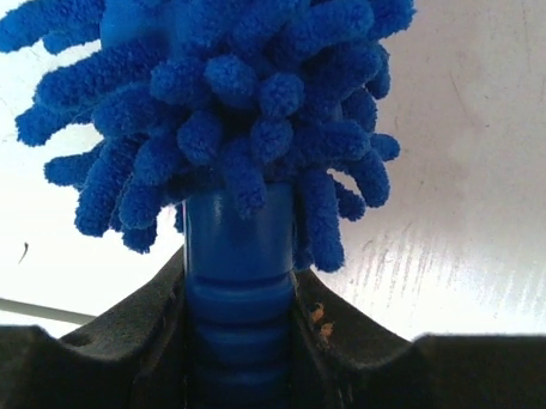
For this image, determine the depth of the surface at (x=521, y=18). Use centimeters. 17.4 cm
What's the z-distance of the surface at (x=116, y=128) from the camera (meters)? 0.081 m
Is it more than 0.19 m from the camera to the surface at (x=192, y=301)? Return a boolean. false
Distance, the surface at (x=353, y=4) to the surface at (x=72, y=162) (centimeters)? 6.3 cm
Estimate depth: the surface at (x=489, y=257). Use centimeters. 19.2 cm
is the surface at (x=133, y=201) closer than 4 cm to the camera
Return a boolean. false
